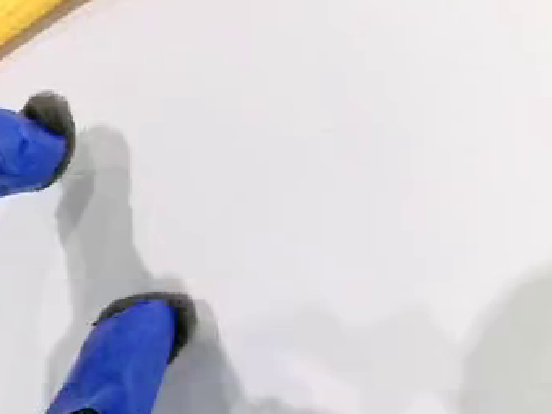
range to point x=195, y=155 ... 0.150 m
more distant: point x=492, y=163 or point x=177, y=203 ... Point x=177, y=203
range to point x=401, y=90 ... 0.131 m
